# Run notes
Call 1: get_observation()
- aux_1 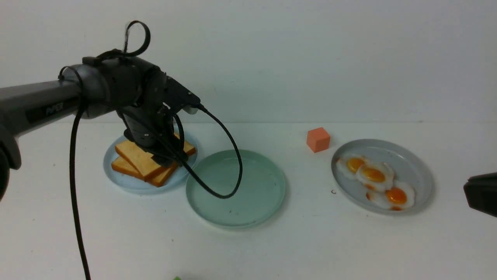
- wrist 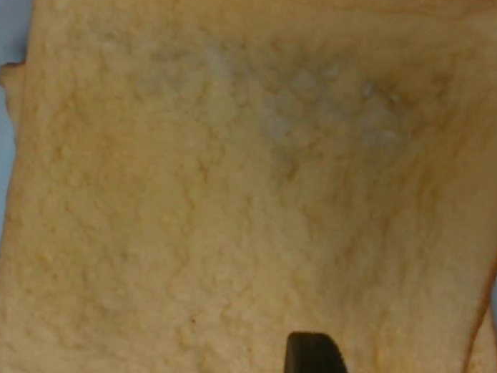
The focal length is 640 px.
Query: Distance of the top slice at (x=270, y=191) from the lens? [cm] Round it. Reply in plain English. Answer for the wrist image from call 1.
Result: The camera is 16 centimetres from the top slice at (x=270, y=191).
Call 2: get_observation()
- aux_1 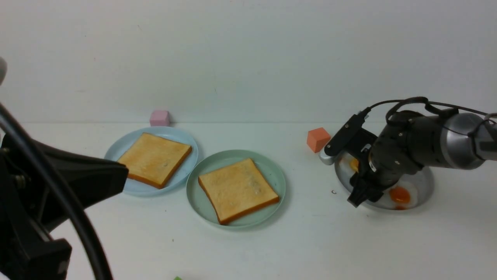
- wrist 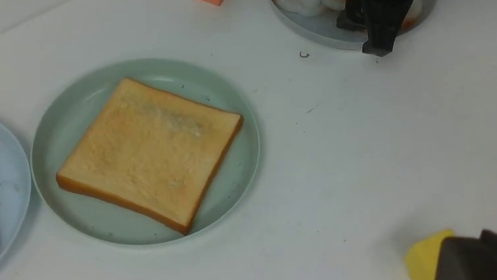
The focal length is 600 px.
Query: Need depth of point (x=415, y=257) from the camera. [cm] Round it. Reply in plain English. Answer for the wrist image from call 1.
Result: Depth: 15 centimetres.
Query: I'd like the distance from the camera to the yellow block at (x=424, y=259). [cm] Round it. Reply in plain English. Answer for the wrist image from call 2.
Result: About 44 centimetres.
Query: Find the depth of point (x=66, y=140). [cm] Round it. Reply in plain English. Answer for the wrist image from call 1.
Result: It's 17 centimetres away.
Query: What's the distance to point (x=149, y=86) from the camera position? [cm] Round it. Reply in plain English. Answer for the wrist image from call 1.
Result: 16 centimetres or so.
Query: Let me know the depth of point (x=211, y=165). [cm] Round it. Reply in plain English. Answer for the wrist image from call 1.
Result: Around 17 centimetres.
